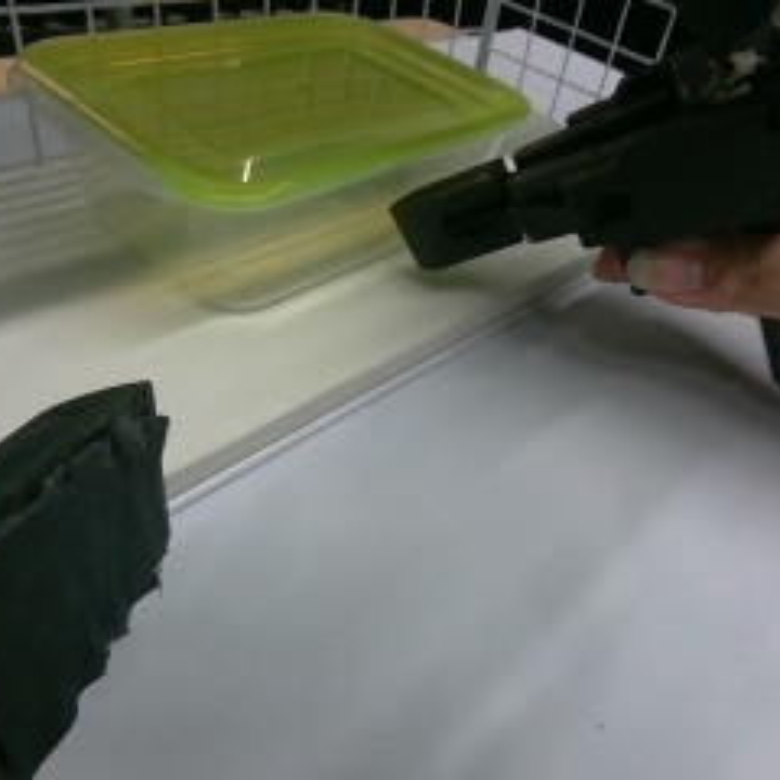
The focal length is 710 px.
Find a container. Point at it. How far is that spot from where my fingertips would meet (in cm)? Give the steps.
Where the fingertips would meet: at (495, 437), depth ≈ 11.4 cm
Container: at (242, 108), depth ≈ 29.2 cm
Ahead = object depth - fingertip depth = 29.2 - 11.4 = 17.8 cm
Right of the fingertips ≈ -9.0 cm
Down from the fingertips ≈ -12.4 cm
Distance = √(ahead² + right² + down²) = √(17.8² + (-9.0)² + (-12.4)²) = 23.5 cm
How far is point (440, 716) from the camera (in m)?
0.156
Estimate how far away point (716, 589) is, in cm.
19.5
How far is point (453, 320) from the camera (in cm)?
24.1
